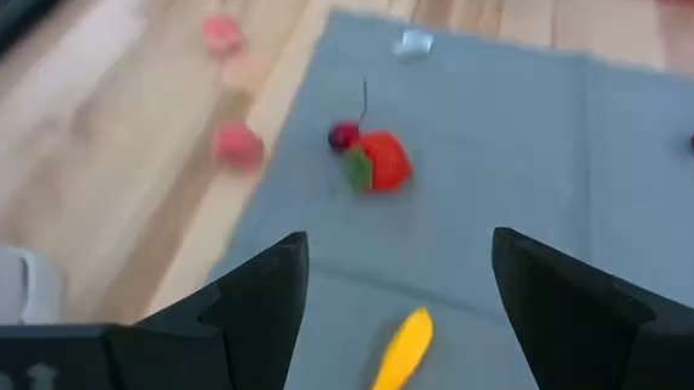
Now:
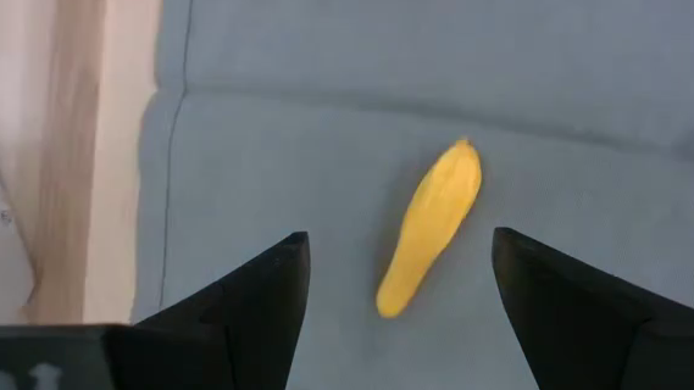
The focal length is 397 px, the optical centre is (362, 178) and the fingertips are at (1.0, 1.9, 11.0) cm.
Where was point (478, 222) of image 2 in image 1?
[429, 367]
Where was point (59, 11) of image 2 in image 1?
[169, 196]
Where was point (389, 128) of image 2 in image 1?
[378, 296]
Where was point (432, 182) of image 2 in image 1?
[404, 329]
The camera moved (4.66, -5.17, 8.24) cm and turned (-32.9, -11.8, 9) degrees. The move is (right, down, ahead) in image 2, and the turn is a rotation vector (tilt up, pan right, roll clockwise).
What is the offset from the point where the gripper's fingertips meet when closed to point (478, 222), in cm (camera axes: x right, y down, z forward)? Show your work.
Match in image 1: (429, 367)
Lens distortion: small
With the camera's turn undone = (429, 367) rotated by (32.9, 11.8, -9) degrees = (520, 111)
Disparity in y = 111 - 222 = -111 px
Pixels from centre = 111 - 178 = -67 px
Depth = (focal length × move down - pixels from centre × move ahead) / disparity = (397 × (-5.17) - (-67) × 8.24) / (-111) = (-2052.49 - (-552.08)) / (-111) = -1500.41 / (-111) = 13.5 cm
Right of the camera = (x - centre x) × depth / focal length = (478 - 362) × 13.5 / 397 = 3.9 cm
Down from the camera = (y - centre y) × depth / focal length = (222 - 178) × 13.5 / 397 = 1.5 cm
From the fingertips = (right, down, depth) - fingertips = (3.9, 1.5, 13.5) - (1.0, 1.9, 11.0) = (2.9, -0.4, 2.5) cm
Would closing now pinch that exact spot? no
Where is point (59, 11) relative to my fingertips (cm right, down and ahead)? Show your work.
Match in image 1: (169, 196)
Lens distortion: small
With the camera's turn undone = (169, 196) rotated by (32.9, 11.8, -9) degrees = (233, -17)
Disparity in x = 233 - 59 = 174 px
Pixels from centre = 233 - 362 = -129 px
Depth = (focal length × move right - pixels from centre × move ahead) / disparity = (397 × 4.66 - (-129) × 8.24) / 174 = (1850.02 - (-1062.96)) / 174 = 2912.98 / 174 = 16.7 cm
Right of the camera ≈ -13.0 cm
Down from the camera ≈ -7.1 cm
From the fingertips = (right, down, depth) - fingertips = (-13.0, -7.1, 16.7) - (1.0, 1.9, 11.0) = (-14.0, -9.0, 5.7) cm
Would closing now pinch that exact spot? no
